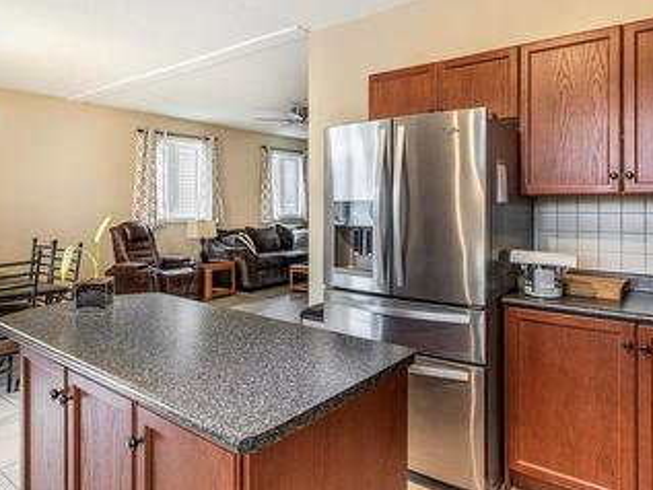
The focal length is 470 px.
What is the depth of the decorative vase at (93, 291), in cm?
190.4
